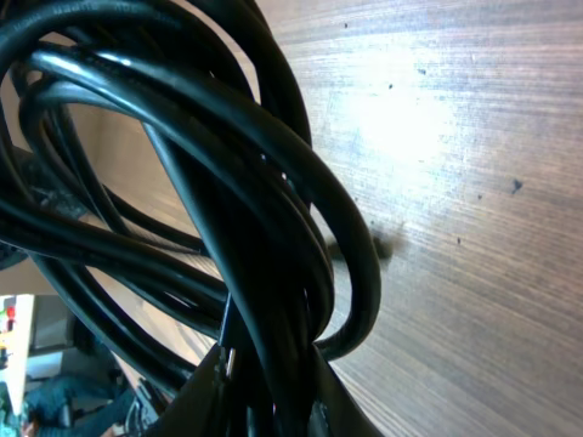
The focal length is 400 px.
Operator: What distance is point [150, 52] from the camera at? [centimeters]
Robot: 7.0 centimeters
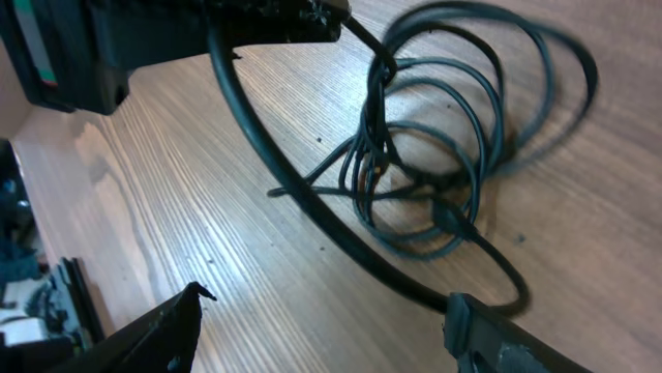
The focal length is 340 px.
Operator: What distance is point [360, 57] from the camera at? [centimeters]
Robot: 34.2 centimeters
